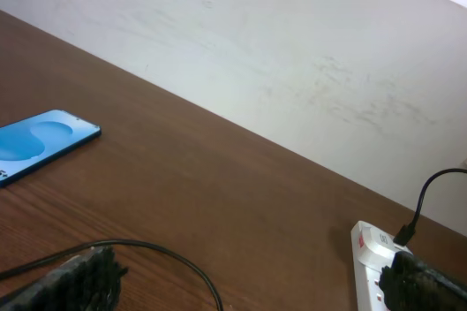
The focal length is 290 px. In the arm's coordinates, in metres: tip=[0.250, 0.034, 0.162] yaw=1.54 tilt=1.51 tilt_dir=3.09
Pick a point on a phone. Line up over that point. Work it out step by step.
Phone: at (32, 145)
Where the gripper would land: below the picture
Error right in the picture ≈ -0.216 m
Error up in the picture ≈ 0.228 m
Picture right, in the arm's axes = (cos(yaw), sin(yaw)) = (cos(1.54), sin(1.54)) = (0.031, 1.000)
Picture up, in the arm's axes = (-sin(yaw), cos(yaw)) = (-1.000, 0.031)
Move = error right * picture right + error up * picture up = -0.216 * (0.031, 1.000) + 0.228 * (-1.000, 0.031) = (-0.235, -0.209) m
Goal = tip + move = (0.250, 0.034) + (-0.235, -0.209) = (0.015, -0.175) m
Distance to move = sqrt((-0.235)^2 + (-0.209)^2) = 0.314 m
Lined up to begin with (within 0.02 m)? 0.314 >= 0.02, so no
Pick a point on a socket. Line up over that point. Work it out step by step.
Socket: at (373, 260)
Where the gripper would land: below the picture
Error right in the picture ≈ 0.210 m
Error up in the picture ≈ 0.186 m
Picture right, in the arm's axes = (cos(yaw), sin(yaw)) = (cos(1.54), sin(1.54)) = (0.031, 1.000)
Picture up, in the arm's axes = (-sin(yaw), cos(yaw)) = (-1.000, 0.031)
Move = error right * picture right + error up * picture up = 0.210 * (0.031, 1.000) + 0.186 * (-1.000, 0.031) = (-0.179, 0.216) m
Goal = tip + move = (0.250, 0.034) + (-0.179, 0.216) = (0.071, 0.250) m
Distance to move = sqrt((-0.179)^2 + 0.216^2) = 0.281 m
Lined up to begin with (within 0.02 m)? 0.281 >= 0.02, so no
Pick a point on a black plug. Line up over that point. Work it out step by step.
Black plug: at (406, 234)
Where the gripper would land: below the picture
Error right in the picture ≈ 0.250 m
Error up in the picture ≈ 0.212 m
Picture right, in the arm's axes = (cos(yaw), sin(yaw)) = (cos(1.54), sin(1.54)) = (0.031, 1.000)
Picture up, in the arm's axes = (-sin(yaw), cos(yaw)) = (-1.000, 0.031)
Move = error right * picture right + error up * picture up = 0.250 * (0.031, 1.000) + 0.212 * (-1.000, 0.031) = (-0.204, 0.257) m
Goal = tip + move = (0.250, 0.034) + (-0.204, 0.257) = (0.046, 0.291) m
Distance to move = sqrt((-0.204)^2 + 0.257^2) = 0.328 m
Lined up to begin with (within 0.02 m)? 0.328 >= 0.02, so no
